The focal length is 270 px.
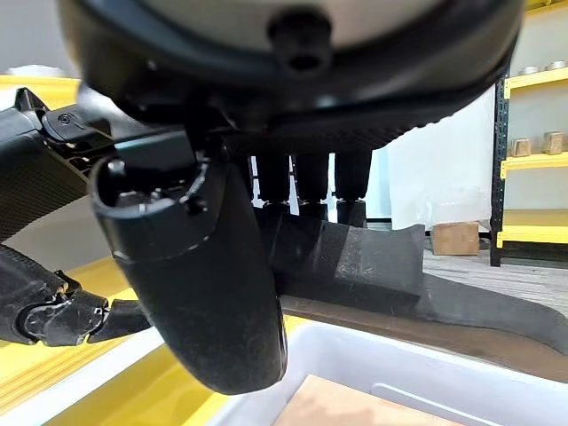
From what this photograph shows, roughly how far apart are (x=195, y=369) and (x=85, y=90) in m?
0.082

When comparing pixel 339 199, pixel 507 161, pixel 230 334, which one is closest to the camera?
pixel 230 334

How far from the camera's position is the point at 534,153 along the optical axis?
56.12 inches

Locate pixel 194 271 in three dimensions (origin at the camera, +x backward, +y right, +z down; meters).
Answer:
(-0.065, -0.022, 0.012)

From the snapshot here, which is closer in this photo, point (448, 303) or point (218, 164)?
point (218, 164)

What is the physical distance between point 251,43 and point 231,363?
0.280ft

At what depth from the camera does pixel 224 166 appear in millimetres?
63

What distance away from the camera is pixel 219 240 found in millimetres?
64

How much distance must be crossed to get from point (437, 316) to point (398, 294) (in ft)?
0.044

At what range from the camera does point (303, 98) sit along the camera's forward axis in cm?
5.6

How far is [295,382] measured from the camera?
0.492 m

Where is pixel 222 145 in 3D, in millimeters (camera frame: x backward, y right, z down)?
(-64, -15, -18)

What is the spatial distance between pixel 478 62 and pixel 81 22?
0.238ft

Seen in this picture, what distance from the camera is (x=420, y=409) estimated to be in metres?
0.423

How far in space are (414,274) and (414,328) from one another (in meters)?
0.017

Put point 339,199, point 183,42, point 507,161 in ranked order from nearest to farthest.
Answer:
point 183,42 → point 339,199 → point 507,161

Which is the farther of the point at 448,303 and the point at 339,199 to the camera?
the point at 339,199

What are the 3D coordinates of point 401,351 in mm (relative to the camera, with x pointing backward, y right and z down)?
(-447, 193, 216)

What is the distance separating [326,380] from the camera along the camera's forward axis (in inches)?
19.27

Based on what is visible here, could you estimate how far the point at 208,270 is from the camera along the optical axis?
0.216 feet

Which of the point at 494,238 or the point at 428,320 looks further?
the point at 494,238

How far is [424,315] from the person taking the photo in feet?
0.278

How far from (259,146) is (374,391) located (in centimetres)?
53.2
